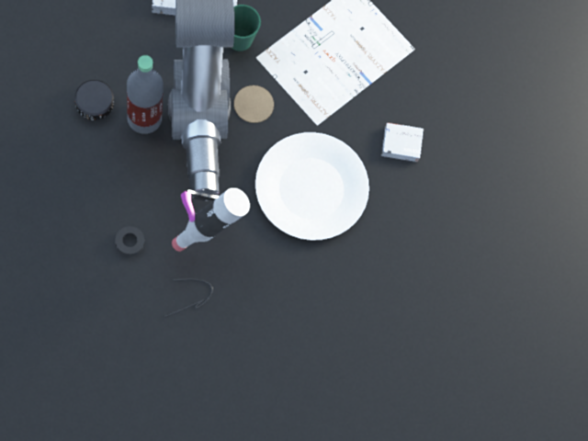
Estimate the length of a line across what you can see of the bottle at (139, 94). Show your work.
Real span ≈ 7.3 cm
Edges: (127, 94), (162, 94)
Apparent span = 162 - 127 = 35 px
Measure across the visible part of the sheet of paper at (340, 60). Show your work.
Real span ≈ 20.6 cm
Edges: (308, 19), (363, 88)
Apparent span = sqrt((363 - 308)^2 + (88 - 19)^2) = 88 px
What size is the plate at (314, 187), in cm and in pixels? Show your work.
Real span ≈ 24.6 cm
Edges: (273, 146), (351, 225)
Apparent span = sqrt((351 - 273)^2 + (225 - 146)^2) = 111 px
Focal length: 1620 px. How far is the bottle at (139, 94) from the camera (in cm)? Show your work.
Distance = focal length * real span / apparent span = 1620 * 7.3 / 35 = 337.9 cm
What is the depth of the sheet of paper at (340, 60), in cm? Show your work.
Distance = focal length * real span / apparent span = 1620 * 20.6 / 88 = 379.2 cm
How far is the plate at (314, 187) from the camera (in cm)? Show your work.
Distance = focal length * real span / apparent span = 1620 * 24.6 / 111 = 359.0 cm
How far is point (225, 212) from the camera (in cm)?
322.0
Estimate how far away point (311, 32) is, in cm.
367.4
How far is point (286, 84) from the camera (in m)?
3.628
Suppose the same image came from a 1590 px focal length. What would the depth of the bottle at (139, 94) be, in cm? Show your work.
Distance = focal length * real span / apparent span = 1590 * 7.3 / 35 = 331.6 cm
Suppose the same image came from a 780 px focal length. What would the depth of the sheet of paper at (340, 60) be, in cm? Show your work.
Distance = focal length * real span / apparent span = 780 * 20.6 / 88 = 182.6 cm
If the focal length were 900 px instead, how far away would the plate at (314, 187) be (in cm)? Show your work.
Distance = focal length * real span / apparent span = 900 * 24.6 / 111 = 199.5 cm
